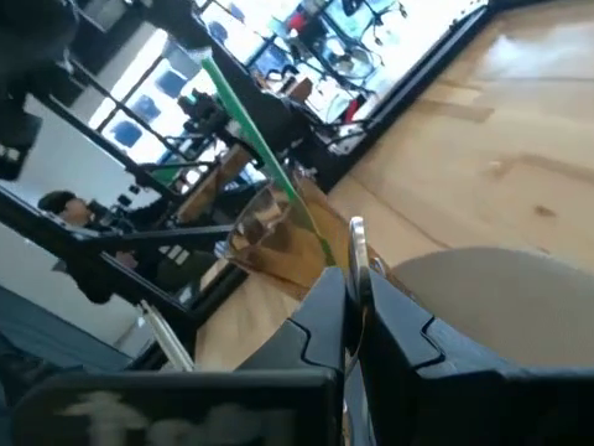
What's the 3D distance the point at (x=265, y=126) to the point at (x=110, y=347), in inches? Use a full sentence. The estimated distance from the point at (x=110, y=347) to the point at (x=265, y=126) is 157.5 in.
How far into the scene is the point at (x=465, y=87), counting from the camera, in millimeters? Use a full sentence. The distance between the lens and the point at (x=465, y=87) is 546 mm.
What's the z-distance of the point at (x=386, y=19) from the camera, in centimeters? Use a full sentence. Along the camera's viewing axis, the point at (x=386, y=19) is 430.8 cm out.
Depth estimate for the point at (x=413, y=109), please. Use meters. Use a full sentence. The point at (x=413, y=109) has a depth from the camera of 0.627 m.
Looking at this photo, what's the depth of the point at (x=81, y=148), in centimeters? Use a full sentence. The distance between the lens and the point at (x=81, y=148) is 381.7 cm.
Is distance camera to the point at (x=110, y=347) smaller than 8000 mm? Yes
